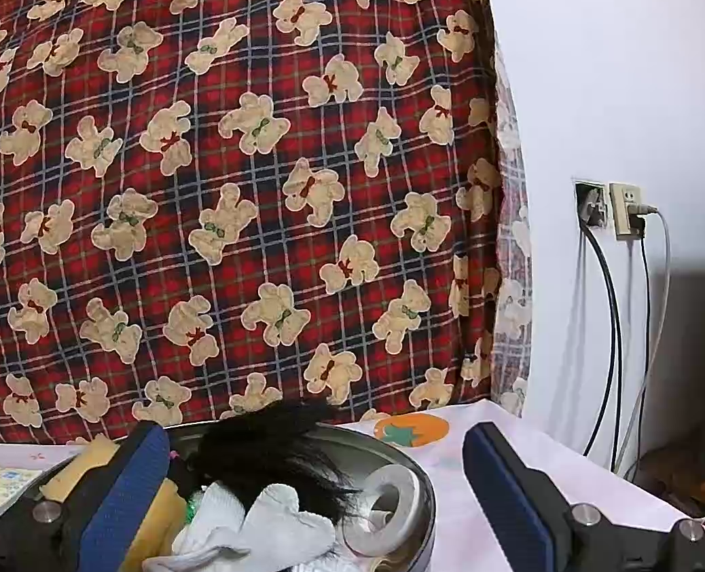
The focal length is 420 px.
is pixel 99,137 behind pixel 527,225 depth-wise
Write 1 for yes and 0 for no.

0

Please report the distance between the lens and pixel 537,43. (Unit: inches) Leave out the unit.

21.9

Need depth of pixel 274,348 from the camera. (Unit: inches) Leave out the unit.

18.2

